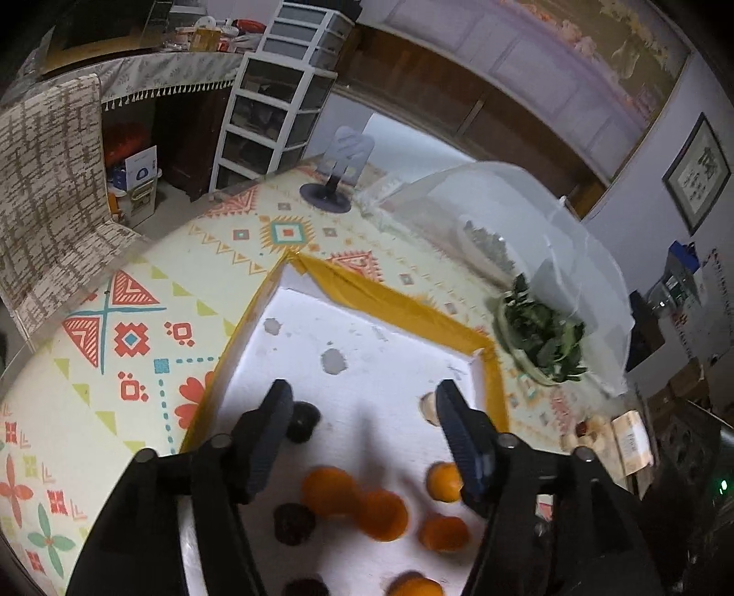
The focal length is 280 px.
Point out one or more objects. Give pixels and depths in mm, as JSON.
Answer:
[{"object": "dark fruit", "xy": [303, 420], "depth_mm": 163}]

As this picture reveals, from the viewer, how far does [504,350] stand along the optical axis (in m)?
0.349

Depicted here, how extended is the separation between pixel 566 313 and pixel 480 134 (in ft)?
3.826

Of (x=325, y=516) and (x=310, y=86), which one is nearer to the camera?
(x=325, y=516)

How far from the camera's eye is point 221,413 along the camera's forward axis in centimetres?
15.7

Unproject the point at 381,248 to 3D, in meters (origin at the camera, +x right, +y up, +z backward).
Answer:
(0.022, 0.081, -0.365)

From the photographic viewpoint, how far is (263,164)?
116.5 cm

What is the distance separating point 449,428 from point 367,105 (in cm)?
144.6

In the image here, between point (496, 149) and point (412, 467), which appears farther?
point (496, 149)

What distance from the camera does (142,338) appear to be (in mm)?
160

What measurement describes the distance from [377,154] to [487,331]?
65.3 cm

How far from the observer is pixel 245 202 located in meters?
0.306

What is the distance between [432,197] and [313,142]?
1191 millimetres

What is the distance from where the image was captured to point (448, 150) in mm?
720

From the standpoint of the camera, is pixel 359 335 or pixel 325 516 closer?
pixel 325 516

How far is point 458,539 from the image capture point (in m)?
0.136

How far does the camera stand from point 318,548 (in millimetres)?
126

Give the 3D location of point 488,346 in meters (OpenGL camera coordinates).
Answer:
(0.128, -0.037, -0.270)
